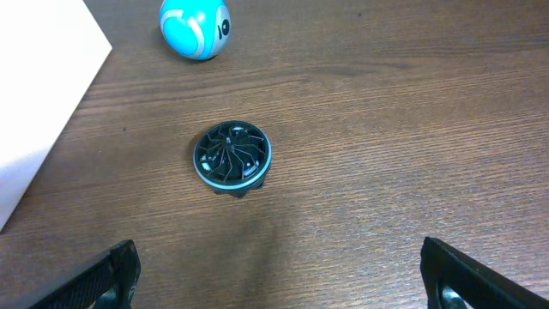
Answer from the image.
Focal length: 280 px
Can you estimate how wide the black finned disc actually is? around 5.1 cm
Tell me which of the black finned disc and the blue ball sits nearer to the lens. the black finned disc
